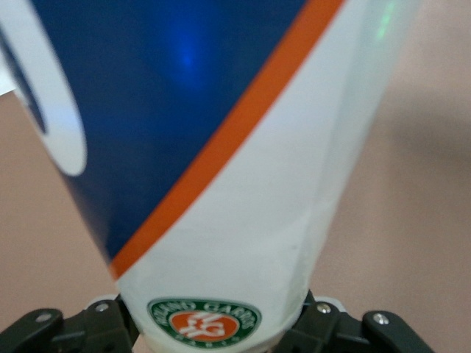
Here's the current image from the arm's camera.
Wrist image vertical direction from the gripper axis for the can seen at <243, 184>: up
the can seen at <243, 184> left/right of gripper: right
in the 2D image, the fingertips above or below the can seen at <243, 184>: below
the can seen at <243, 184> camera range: 6.0 cm
